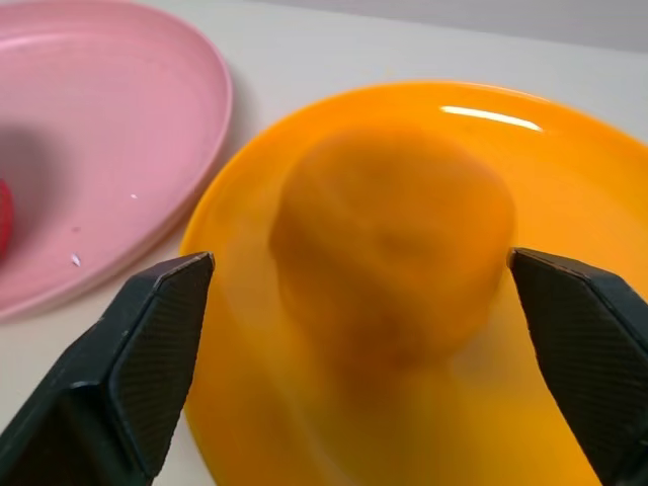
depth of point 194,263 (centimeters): 9.0
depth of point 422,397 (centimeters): 10.9
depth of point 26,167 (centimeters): 18.0
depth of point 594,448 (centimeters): 7.0
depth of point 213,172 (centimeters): 16.8
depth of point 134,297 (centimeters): 6.9
